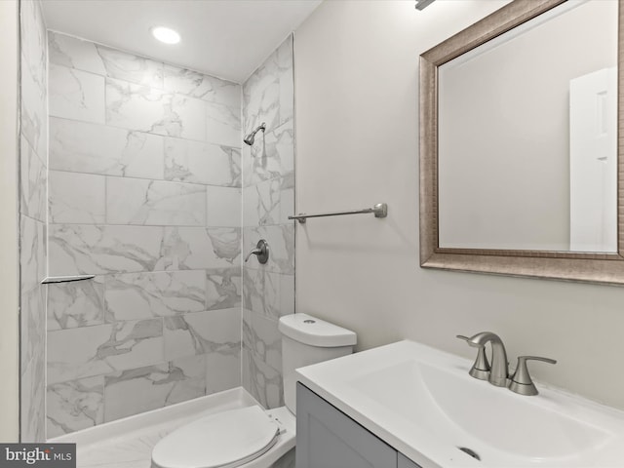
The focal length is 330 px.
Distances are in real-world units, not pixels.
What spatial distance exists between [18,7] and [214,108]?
1231 mm

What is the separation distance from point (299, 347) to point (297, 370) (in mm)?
514

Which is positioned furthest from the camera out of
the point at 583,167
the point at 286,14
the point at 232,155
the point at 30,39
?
the point at 232,155

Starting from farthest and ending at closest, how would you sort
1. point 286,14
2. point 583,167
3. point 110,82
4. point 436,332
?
point 110,82 → point 286,14 → point 436,332 → point 583,167

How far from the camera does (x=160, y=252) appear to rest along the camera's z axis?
2.11 metres

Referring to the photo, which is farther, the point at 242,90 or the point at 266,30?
the point at 242,90

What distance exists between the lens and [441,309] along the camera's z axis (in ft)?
3.43

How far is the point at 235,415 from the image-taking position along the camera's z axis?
58.2 inches

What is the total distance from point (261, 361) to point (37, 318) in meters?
1.19

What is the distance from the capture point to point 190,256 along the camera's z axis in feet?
7.24

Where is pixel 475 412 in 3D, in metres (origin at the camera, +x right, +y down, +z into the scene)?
(0.40, 0.44, 0.82)

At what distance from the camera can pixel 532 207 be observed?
839mm

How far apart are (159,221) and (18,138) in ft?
3.37

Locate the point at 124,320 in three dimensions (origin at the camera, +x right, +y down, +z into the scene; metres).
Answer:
(-1.12, 0.52, 1.99)

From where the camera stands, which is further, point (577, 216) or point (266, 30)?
point (266, 30)

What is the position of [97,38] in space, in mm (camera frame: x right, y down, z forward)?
(-1221, -1110, 1890)

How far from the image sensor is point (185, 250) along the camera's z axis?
7.18 ft

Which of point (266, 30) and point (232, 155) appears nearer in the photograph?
point (266, 30)

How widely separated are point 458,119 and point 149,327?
2.02m

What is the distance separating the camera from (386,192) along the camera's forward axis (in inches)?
48.8

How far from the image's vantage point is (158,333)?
2.09 meters

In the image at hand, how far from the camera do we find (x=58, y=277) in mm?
1818

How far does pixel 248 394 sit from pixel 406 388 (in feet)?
5.53
